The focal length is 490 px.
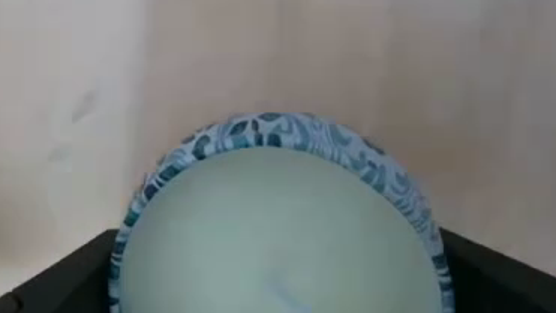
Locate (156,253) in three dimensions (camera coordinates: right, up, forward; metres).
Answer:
(-0.022, -0.017, 0.085)

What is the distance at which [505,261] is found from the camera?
8.9 centimetres

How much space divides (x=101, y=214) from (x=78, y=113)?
0.109 feet

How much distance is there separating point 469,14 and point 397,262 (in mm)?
80

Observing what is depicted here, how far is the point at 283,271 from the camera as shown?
3.48 inches

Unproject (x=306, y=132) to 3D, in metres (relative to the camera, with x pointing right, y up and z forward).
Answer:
(0.004, 0.004, 0.081)

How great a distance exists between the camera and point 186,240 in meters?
0.09

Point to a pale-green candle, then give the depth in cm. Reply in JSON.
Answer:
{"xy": [279, 280], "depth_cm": 8.9}

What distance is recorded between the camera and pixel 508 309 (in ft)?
0.26

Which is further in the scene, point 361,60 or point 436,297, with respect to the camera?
point 361,60

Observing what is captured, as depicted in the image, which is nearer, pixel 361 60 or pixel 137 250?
pixel 137 250

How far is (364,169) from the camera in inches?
3.19

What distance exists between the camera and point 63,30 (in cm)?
14.0

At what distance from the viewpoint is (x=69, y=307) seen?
0.07m

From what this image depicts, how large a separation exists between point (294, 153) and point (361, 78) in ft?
0.21

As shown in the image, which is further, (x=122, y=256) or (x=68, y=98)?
(x=68, y=98)

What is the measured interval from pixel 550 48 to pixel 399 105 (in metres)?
0.04

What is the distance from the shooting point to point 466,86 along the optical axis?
13.8 centimetres
